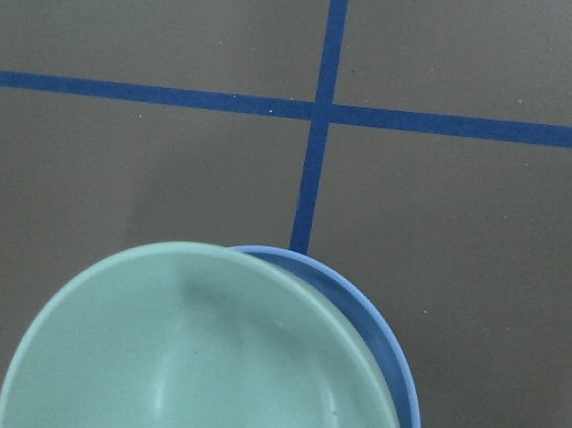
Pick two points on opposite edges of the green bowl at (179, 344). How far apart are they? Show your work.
Real size ~ 12.4 cm
Edges: (19, 345), (366, 345)
Size in the image = 366 - 19 = 347 px
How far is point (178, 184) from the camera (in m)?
0.280
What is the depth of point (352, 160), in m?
0.260
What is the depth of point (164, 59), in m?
0.292
